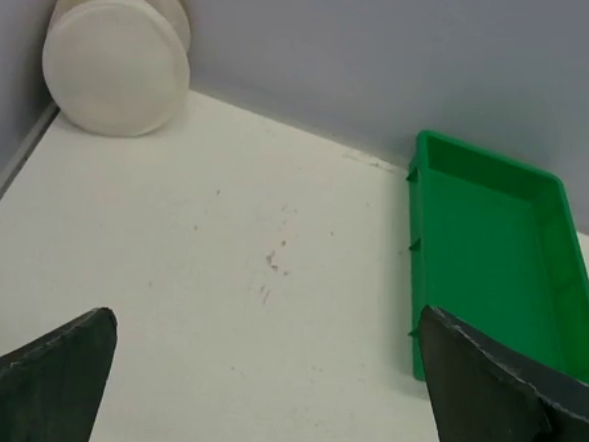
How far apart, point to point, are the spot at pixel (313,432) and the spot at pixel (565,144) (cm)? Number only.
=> 54.9
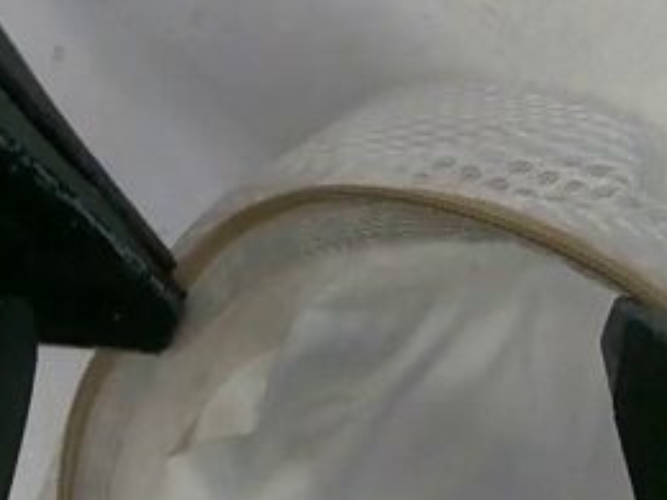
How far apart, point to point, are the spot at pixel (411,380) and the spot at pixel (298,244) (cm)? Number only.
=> 3.1
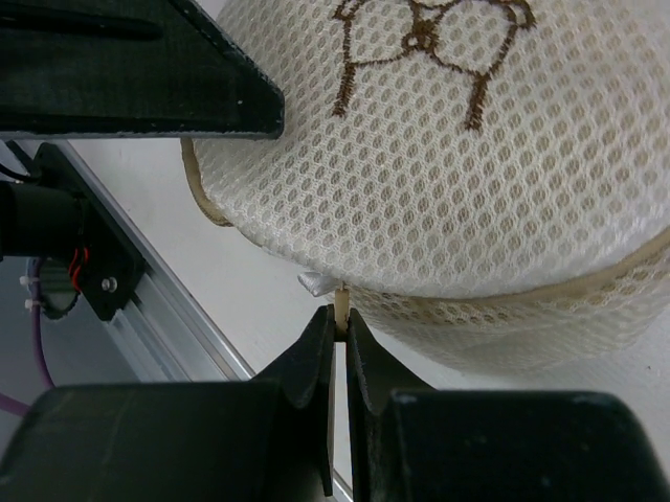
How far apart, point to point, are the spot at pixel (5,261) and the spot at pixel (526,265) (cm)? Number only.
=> 55.7
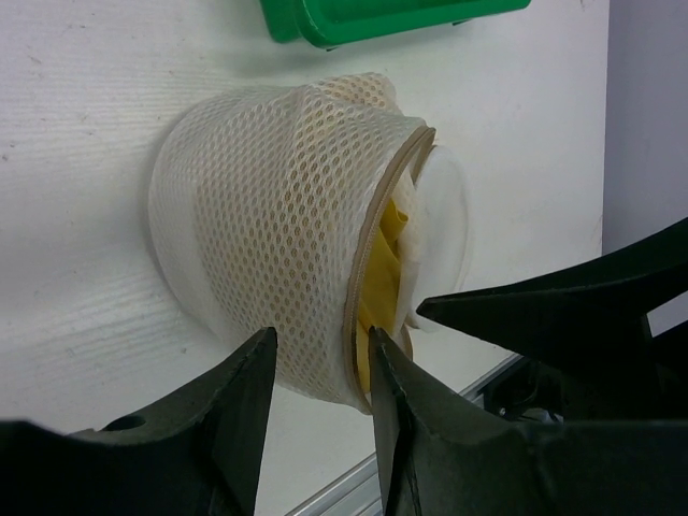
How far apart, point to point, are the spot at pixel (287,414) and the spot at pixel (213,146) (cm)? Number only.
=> 21.3
